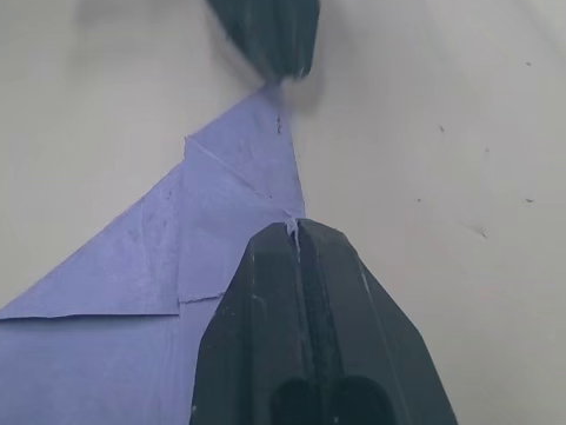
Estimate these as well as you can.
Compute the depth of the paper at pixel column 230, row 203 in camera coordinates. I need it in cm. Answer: Around 10.8 cm.
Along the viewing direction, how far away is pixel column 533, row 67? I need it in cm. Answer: It's 13.8 cm away.
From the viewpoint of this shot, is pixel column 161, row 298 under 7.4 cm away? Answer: no
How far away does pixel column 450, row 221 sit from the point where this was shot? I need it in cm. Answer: 11.0 cm from the camera.
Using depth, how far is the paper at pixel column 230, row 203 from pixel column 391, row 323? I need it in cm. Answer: Just about 5.1 cm.
